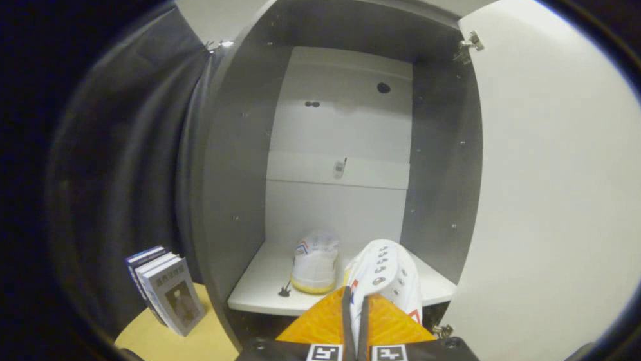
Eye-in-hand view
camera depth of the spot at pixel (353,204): 0.491 m
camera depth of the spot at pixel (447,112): 0.335 m
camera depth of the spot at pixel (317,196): 0.488 m
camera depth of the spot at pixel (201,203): 0.181 m
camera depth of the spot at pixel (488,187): 0.214 m
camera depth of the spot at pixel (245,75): 0.238 m
